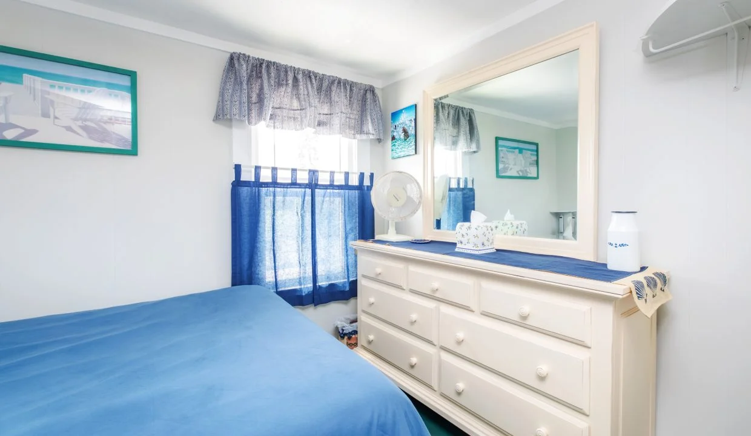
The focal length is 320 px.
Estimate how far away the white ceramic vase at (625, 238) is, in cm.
137.4
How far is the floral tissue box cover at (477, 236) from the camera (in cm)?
192.4
